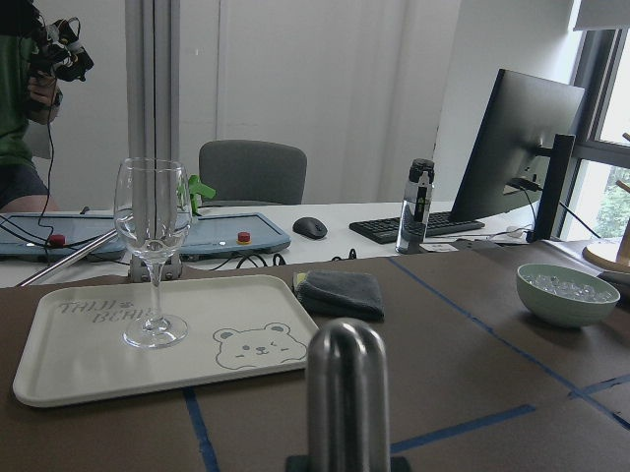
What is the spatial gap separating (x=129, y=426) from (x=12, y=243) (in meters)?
0.722

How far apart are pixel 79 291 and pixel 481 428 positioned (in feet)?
1.629

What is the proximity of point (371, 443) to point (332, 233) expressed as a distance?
3.782 feet

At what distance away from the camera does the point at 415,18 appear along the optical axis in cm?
237.2

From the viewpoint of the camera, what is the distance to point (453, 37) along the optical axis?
218.1cm

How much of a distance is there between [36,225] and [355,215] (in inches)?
34.38

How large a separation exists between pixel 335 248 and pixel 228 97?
5.619 ft

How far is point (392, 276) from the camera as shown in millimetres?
759

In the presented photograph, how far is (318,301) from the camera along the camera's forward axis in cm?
61.3

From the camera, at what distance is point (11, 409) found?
393mm

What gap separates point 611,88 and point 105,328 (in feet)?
9.937

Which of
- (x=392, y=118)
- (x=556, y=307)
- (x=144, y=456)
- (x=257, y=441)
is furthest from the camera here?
(x=392, y=118)

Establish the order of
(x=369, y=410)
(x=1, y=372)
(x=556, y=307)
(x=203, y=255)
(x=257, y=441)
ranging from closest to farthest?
(x=369, y=410) < (x=257, y=441) < (x=1, y=372) < (x=556, y=307) < (x=203, y=255)

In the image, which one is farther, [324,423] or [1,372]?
[1,372]

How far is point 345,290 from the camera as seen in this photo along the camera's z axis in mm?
646

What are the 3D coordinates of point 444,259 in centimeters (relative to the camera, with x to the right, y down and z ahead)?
(24.2, 3.8, 86.1)

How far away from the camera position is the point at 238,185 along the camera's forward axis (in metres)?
1.946

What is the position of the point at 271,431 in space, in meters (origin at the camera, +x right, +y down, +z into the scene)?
(-0.039, 0.169, 0.402)

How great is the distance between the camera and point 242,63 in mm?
2535

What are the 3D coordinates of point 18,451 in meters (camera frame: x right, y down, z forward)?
(-0.230, 0.166, 0.352)

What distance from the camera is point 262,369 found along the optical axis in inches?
18.35

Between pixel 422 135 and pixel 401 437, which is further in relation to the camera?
pixel 422 135

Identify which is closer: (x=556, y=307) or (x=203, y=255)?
(x=556, y=307)
